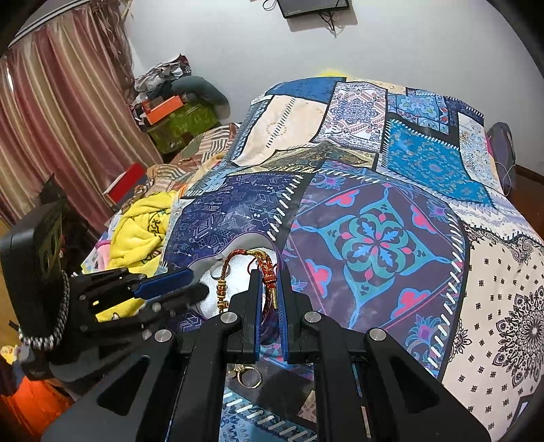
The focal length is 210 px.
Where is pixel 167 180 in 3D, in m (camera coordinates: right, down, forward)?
(-0.412, -0.189, 0.802)

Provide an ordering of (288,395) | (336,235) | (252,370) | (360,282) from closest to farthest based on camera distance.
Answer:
(288,395) → (252,370) → (360,282) → (336,235)

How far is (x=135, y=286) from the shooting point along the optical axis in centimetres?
14.9

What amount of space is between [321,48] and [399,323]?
1.383 metres

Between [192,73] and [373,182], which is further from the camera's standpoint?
[192,73]

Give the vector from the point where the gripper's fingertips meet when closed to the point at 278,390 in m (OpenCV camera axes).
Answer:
(0.010, 0.098, 0.002)

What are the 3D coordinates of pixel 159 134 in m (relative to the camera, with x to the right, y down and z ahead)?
(-0.839, -0.719, 1.407)

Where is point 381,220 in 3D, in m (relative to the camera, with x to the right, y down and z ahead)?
(0.117, -0.005, 0.188)

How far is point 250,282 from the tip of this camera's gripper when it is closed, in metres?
0.030

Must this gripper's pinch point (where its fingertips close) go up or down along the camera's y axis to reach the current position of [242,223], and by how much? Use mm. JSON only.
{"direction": "up", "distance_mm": 38}

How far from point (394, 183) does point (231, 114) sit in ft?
5.455

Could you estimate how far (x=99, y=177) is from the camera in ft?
4.254

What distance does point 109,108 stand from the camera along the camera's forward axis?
120.6 cm

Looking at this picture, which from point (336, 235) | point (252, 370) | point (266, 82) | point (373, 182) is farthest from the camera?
point (266, 82)

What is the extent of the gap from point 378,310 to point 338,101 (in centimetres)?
57.0

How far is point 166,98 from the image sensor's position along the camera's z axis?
3.931 ft

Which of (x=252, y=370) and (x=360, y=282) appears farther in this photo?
(x=360, y=282)

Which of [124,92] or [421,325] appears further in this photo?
[124,92]

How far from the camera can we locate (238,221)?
0.826 ft

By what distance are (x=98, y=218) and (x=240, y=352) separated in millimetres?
1836

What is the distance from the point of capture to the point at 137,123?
4.557 ft

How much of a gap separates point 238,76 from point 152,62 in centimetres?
97.2

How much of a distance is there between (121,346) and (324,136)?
0.530 m

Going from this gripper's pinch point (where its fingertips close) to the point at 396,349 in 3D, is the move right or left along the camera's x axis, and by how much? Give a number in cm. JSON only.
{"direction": "right", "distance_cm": 4.5}

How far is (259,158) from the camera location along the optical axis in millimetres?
468

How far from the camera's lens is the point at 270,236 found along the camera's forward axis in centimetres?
23.2
